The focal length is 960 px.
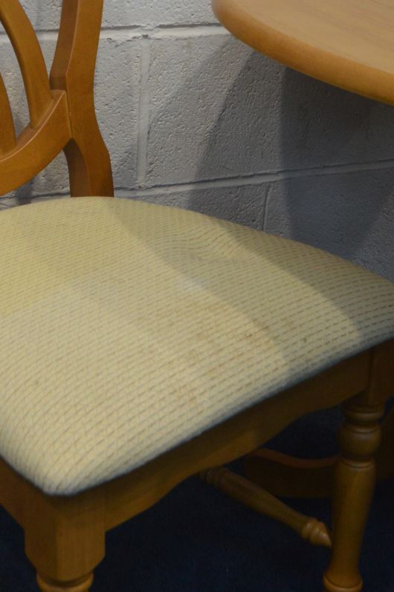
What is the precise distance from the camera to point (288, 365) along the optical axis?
912mm

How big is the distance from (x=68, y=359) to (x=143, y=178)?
64 centimetres

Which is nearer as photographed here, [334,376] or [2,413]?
[2,413]

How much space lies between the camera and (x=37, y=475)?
0.75 m

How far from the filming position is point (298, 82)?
147cm

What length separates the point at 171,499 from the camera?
144 cm

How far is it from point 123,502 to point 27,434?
0.39 feet

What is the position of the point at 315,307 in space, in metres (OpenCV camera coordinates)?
(0.12, 0.01, 0.97)

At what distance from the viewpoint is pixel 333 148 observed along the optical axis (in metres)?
1.54

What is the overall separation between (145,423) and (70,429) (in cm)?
6

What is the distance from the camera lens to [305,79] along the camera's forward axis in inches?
58.4

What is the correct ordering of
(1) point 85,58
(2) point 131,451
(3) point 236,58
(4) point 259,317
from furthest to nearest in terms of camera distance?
(3) point 236,58 > (1) point 85,58 > (4) point 259,317 > (2) point 131,451

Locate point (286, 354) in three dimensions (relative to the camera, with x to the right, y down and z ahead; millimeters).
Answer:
(82, 54, 915)

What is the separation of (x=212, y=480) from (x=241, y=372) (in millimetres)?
403

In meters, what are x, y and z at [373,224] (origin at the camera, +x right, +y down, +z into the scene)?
(0.29, -0.12, 1.64)

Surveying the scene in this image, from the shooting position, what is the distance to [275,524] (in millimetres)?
1415

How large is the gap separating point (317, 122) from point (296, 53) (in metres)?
0.67

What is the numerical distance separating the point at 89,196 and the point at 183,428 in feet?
1.50

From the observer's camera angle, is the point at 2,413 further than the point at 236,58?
No

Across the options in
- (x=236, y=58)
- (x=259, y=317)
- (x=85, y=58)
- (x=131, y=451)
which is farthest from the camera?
(x=236, y=58)

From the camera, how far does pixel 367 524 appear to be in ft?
4.74

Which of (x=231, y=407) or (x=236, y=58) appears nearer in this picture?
(x=231, y=407)

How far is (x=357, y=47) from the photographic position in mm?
848
